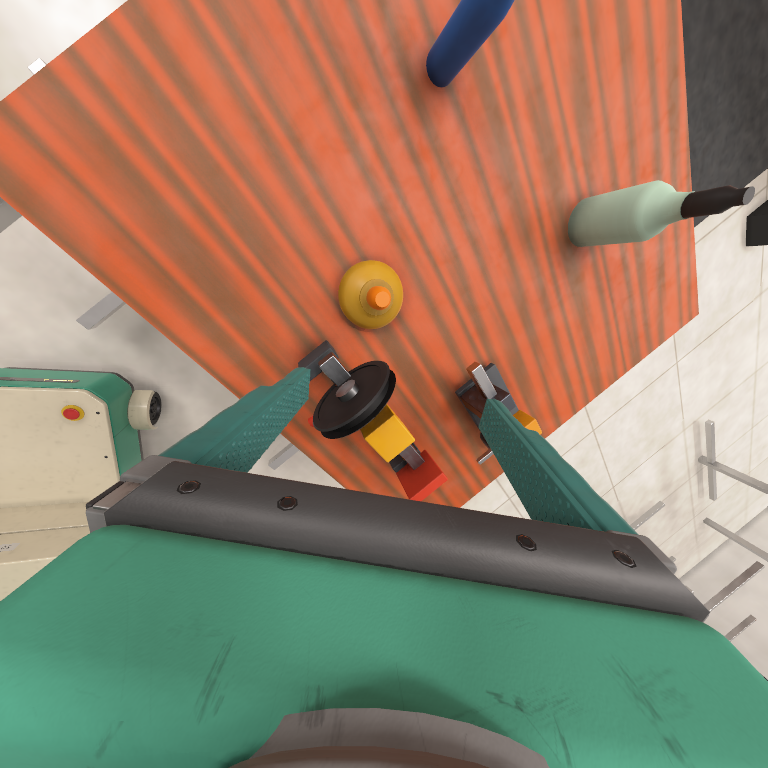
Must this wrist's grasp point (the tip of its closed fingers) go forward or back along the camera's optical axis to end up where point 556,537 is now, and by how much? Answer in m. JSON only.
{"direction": "back", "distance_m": 0.136}

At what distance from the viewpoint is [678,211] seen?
0.327 m

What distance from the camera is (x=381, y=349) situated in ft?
1.372

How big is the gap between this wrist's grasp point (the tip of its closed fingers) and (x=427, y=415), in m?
0.289

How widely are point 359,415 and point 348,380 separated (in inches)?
2.94

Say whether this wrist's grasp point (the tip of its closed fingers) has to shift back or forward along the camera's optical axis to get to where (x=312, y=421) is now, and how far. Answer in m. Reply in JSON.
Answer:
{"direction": "forward", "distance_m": 0.111}

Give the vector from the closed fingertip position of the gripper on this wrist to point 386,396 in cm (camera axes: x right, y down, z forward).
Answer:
(-0.6, 0.2, 7.4)

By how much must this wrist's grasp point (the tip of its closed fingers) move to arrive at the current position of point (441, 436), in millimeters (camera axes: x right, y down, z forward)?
(95, 84, 304)

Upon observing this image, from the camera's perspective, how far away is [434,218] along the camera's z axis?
374 mm

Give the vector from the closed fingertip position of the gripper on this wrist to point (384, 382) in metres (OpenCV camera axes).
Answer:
(-0.008, -0.012, 0.068)

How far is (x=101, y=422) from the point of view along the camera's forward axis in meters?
0.800

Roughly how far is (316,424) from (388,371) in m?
0.093

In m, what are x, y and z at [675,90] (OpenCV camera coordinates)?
(0.422, -0.425, 0.409)

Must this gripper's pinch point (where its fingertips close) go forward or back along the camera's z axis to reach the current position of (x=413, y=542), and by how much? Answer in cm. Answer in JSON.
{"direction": "back", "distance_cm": 14.4}

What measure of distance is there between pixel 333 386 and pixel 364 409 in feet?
0.310

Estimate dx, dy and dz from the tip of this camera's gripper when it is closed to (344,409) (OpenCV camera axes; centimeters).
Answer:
(-4.9, 1.5, 8.0)

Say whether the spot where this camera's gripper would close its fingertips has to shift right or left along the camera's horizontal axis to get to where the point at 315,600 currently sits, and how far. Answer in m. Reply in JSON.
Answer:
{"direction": "left", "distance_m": 0.021}

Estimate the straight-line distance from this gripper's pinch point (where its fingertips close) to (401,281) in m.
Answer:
0.239

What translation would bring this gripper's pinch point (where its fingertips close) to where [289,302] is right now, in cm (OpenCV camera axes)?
(-12.9, -11.4, 15.1)

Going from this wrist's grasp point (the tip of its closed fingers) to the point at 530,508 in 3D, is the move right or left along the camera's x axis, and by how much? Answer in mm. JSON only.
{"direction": "right", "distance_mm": 57}
